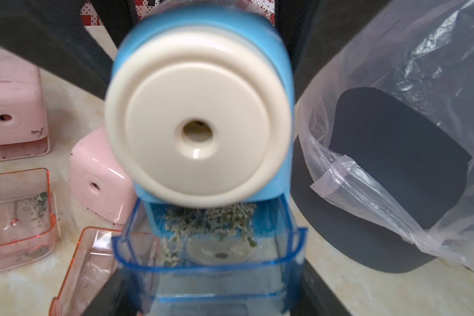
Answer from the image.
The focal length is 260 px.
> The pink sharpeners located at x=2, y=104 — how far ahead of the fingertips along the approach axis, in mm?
The forward offset of the pink sharpeners located at x=2, y=104 from the gripper's fingertips along the approach axis is 124 mm.
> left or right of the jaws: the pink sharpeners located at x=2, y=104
Horizontally, the pink sharpeners located at x=2, y=104 is offset from the gripper to the left.
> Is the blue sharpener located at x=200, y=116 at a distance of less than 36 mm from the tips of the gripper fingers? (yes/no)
no
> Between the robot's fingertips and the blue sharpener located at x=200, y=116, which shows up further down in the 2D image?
In the 2D image, the robot's fingertips appear further down.
